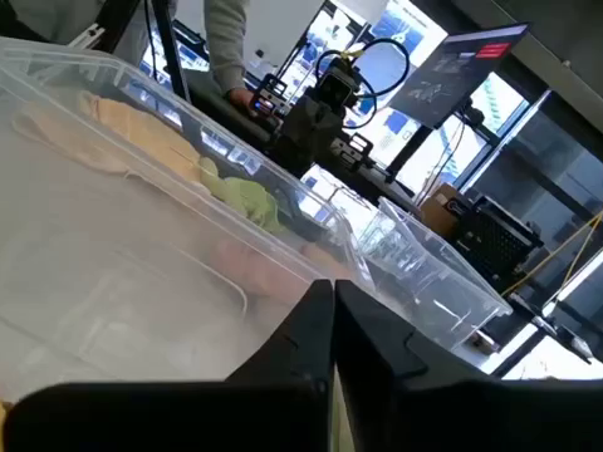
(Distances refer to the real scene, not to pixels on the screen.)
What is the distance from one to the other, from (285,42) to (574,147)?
2.822 metres

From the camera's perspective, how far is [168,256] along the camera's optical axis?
1.408ft

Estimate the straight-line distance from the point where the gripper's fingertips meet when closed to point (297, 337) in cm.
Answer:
3.9

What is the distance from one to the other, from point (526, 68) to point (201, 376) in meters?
4.202

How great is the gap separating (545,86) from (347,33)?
1.867 m

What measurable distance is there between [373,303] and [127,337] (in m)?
0.272

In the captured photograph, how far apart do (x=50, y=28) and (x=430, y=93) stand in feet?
3.257

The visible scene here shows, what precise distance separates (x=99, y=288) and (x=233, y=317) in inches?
5.29

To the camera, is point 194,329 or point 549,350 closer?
point 194,329

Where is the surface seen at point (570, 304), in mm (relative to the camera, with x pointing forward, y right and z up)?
(4235, 2799, -817)

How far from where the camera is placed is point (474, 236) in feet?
7.700

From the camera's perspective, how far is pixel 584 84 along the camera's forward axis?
3516mm

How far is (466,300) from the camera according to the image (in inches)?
22.29

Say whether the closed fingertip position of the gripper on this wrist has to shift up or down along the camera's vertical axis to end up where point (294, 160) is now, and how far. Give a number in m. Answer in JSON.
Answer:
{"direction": "up", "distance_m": 0.135}

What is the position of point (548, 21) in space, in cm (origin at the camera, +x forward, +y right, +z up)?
(338.6, 204.9, 169.5)

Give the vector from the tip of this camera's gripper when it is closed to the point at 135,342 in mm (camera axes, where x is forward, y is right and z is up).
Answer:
(198, -136, -69)

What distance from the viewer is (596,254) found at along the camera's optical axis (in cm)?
406.8

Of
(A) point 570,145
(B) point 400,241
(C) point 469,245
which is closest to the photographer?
(B) point 400,241

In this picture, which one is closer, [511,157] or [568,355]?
[568,355]

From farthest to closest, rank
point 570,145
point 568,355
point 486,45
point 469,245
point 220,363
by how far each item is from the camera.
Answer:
point 570,145, point 568,355, point 469,245, point 486,45, point 220,363

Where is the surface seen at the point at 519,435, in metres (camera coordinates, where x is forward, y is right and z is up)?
(0.036, 0.019, -0.019)

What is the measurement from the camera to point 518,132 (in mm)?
3786

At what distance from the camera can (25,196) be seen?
0.361m

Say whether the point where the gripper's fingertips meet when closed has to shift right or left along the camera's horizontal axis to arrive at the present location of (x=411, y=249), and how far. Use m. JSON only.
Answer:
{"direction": "right", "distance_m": 0.150}

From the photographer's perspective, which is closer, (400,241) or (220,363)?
(220,363)

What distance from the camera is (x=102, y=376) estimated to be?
0.265m

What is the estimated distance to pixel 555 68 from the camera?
11.526 feet
